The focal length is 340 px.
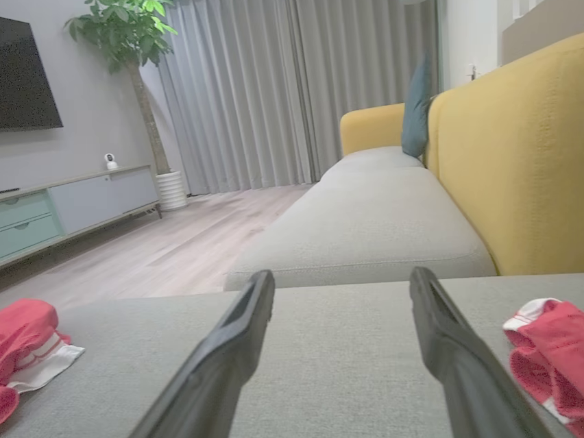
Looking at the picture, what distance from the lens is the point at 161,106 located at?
13.739ft

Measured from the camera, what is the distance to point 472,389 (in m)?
0.06

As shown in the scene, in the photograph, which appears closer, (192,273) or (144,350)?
(144,350)

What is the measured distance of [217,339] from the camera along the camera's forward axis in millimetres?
84

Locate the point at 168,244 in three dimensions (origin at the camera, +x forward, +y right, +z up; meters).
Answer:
(2.388, -0.825, -0.177)

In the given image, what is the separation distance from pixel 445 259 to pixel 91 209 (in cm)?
271.5

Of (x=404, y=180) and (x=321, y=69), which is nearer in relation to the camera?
(x=404, y=180)

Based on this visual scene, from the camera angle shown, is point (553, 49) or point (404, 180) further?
point (404, 180)

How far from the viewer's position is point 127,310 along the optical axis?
0.55 m

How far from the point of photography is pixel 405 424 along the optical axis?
0.721ft

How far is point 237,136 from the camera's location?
13.696 feet

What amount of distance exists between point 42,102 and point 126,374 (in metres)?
3.02

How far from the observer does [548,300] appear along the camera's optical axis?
0.24 meters

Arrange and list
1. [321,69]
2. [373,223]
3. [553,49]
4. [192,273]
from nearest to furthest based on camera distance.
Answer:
[553,49] → [373,223] → [192,273] → [321,69]

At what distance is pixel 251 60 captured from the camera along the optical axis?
12.813ft

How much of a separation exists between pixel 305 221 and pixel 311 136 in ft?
10.48

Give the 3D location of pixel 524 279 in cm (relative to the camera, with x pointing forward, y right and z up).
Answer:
(39.9, 30.2, -7.7)

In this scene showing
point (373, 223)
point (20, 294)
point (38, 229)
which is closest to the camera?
point (373, 223)

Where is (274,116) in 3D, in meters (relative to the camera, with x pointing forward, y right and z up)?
(3.995, -0.186, 1.144)

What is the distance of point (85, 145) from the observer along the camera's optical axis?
313.7cm

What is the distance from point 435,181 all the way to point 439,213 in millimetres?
465

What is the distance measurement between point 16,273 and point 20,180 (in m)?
0.68

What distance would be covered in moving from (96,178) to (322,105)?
7.529 feet
